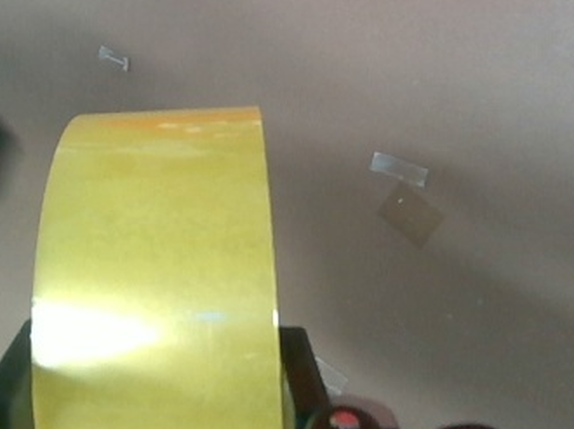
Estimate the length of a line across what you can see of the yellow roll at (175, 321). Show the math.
Actual size ≈ 5.4 cm
Edge pixels: (34, 327), (275, 317)
Apparent size = √((275 − 34)² + (327 − 317)²) = 241 px
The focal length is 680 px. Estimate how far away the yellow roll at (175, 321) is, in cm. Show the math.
Depth = focal length × actual size / apparent size = 680 × 5.4 / 241 = 15.2 cm
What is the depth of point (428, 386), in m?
0.36
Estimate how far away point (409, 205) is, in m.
0.36
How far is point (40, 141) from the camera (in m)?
0.52
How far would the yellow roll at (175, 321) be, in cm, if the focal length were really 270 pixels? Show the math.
Depth = focal length × actual size / apparent size = 270 × 5.4 / 241 = 6.0 cm
